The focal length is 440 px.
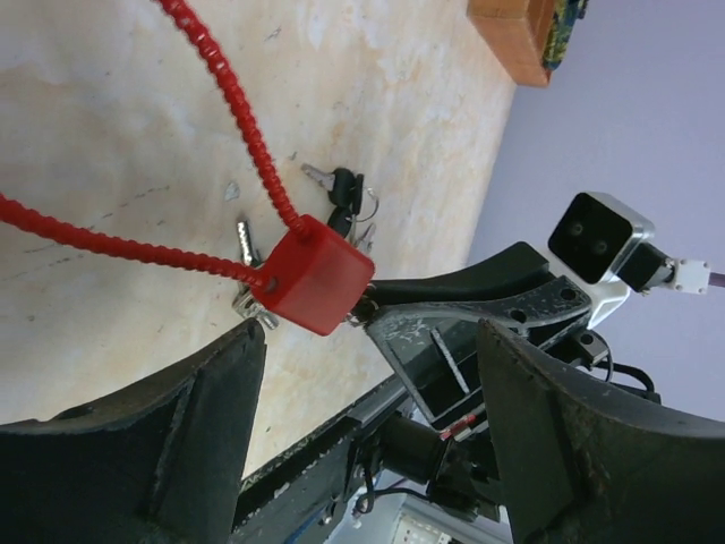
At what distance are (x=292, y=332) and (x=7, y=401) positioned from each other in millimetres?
152

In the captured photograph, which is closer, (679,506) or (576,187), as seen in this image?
(679,506)

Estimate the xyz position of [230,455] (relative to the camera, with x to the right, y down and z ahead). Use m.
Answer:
(-0.035, 0.046, 0.111)

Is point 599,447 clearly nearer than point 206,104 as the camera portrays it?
Yes

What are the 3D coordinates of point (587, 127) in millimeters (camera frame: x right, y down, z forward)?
(348, -231, 698)

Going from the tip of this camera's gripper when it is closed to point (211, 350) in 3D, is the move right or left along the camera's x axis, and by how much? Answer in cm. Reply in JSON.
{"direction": "left", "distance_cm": 4.1}

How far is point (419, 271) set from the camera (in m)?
0.485

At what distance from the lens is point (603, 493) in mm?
66

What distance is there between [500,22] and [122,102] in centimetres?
35.1

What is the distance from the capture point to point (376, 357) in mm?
433

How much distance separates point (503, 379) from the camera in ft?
0.378

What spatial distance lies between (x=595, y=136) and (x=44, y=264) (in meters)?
0.758

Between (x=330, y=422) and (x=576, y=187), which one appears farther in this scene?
(x=576, y=187)

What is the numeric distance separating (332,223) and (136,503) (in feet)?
0.674

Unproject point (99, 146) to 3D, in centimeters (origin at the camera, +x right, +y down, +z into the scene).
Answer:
(-7.7, -3.6, 12.6)

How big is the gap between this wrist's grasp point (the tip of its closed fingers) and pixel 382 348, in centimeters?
3.1

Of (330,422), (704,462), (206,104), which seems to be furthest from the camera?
(330,422)

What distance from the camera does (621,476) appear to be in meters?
0.061

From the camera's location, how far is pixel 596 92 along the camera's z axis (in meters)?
0.691

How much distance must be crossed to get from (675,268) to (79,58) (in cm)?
27.2

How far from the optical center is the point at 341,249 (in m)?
0.142

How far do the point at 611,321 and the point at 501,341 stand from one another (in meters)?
0.677

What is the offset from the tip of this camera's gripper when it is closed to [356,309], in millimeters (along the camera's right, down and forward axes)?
(-6, -5, 21)

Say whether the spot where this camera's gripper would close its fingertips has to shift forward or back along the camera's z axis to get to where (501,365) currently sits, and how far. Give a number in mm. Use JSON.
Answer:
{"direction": "back", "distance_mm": 33}

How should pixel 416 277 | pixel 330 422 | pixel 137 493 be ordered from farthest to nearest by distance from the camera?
pixel 416 277 → pixel 330 422 → pixel 137 493

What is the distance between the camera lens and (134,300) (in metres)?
0.153

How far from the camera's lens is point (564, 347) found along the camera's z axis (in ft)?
0.743
